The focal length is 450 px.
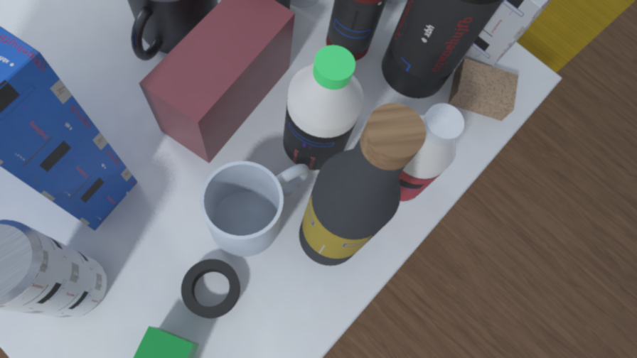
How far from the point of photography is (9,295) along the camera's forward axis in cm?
26.5

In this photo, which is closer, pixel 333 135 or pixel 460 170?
pixel 333 135

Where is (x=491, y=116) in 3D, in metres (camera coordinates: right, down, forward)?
(0.194, -0.070, 0.504)

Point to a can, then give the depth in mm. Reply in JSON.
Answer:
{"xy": [46, 275], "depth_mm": 284}

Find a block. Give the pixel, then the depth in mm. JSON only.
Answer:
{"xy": [220, 73], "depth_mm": 383}

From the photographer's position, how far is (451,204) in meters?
0.46

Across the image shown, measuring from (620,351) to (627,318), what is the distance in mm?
106

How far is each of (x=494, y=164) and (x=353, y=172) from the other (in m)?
1.36

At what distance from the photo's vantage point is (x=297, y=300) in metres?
0.41

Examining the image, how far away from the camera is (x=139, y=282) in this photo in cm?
40.1

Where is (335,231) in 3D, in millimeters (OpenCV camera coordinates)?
(12, 37, 312)

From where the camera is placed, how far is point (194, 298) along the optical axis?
1.266 ft

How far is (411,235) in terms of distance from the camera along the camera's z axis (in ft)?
1.47

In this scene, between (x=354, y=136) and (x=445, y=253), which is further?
(x=445, y=253)

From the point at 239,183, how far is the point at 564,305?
4.287 feet

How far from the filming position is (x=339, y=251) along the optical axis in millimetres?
362

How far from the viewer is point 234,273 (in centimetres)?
39.5

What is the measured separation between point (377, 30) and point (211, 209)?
11.43 inches

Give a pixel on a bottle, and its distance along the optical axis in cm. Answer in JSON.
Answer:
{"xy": [360, 186], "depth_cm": 26.2}

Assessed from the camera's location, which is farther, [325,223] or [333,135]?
[333,135]
